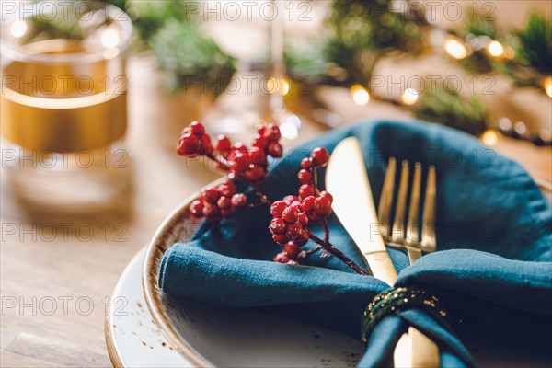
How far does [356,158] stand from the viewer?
0.48 m

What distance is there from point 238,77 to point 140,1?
16 centimetres

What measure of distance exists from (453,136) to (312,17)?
545 millimetres

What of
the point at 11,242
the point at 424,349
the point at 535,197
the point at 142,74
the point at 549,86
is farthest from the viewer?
the point at 142,74

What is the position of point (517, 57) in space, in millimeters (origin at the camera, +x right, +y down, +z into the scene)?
(235, -123, 681)

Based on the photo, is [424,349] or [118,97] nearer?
[424,349]

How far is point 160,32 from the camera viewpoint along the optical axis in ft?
2.50

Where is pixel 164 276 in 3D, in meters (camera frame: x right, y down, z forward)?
(-0.06, 0.05, 0.38)

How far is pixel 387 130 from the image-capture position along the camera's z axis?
519mm

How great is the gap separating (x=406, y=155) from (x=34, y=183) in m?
0.32

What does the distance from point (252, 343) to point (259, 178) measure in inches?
4.6

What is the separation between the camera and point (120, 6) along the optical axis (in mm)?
795

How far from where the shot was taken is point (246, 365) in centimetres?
36

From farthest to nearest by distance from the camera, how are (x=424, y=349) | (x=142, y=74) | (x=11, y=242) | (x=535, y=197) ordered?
(x=142, y=74) > (x=11, y=242) > (x=535, y=197) > (x=424, y=349)

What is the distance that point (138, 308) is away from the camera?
41 cm

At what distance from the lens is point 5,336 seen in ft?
1.47

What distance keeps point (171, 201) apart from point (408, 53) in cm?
34

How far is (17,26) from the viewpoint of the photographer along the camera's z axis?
0.68 meters

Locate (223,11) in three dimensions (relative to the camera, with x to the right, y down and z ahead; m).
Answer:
(-0.07, -0.23, 0.93)

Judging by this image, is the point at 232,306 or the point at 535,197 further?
the point at 535,197

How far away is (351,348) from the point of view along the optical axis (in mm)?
383

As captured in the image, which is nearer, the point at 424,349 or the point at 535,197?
the point at 424,349

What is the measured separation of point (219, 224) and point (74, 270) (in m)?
0.14
